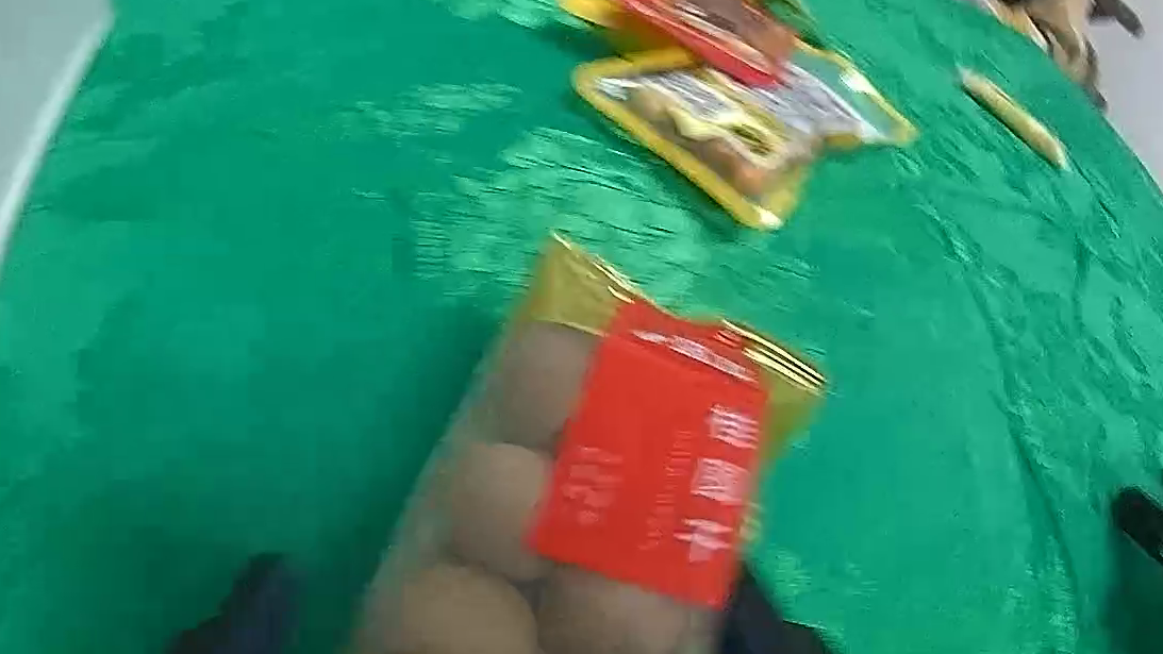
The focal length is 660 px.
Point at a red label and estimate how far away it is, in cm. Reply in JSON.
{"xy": [654, 472], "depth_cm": 10.6}
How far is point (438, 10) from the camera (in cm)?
27.2
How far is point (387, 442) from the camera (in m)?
0.163
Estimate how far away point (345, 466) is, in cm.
15.8
